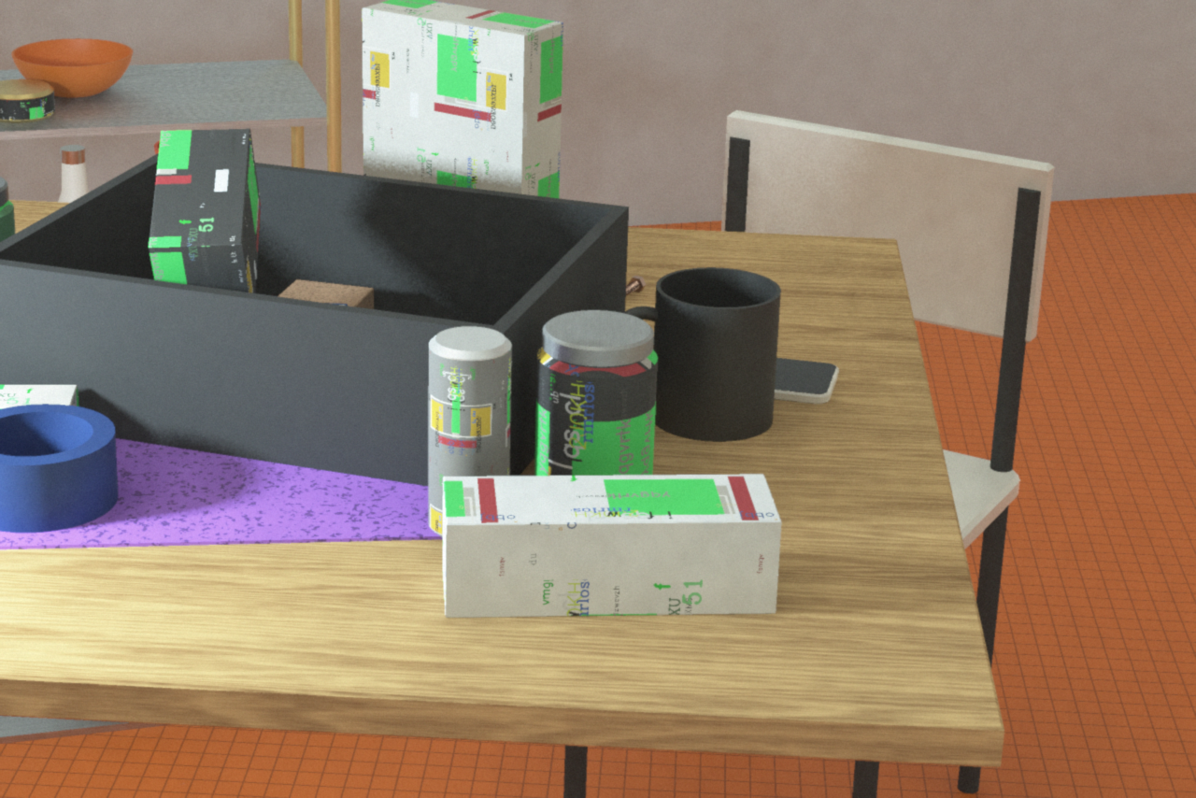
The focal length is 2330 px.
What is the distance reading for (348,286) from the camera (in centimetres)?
184.2

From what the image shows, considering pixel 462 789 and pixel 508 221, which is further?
pixel 462 789

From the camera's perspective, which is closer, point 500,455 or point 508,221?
point 500,455

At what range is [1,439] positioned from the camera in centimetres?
157.3

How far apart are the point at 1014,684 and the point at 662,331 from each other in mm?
1784

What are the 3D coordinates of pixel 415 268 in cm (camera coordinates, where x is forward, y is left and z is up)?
(187.0, 14.7, 10.5)

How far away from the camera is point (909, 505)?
160.2 cm

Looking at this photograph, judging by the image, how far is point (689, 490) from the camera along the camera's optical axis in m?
1.459

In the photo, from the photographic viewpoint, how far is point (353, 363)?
5.195 feet

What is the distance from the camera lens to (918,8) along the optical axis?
524.2 cm

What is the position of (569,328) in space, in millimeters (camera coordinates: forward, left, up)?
(1561, 19, 47)

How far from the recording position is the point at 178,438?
164.6 centimetres

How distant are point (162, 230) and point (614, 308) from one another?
37.1 centimetres

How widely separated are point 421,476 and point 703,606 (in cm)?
25.7

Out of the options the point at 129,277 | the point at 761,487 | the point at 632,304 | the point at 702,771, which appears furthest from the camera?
the point at 702,771

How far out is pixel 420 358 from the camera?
156.7cm

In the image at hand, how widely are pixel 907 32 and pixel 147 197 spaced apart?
3.606 m
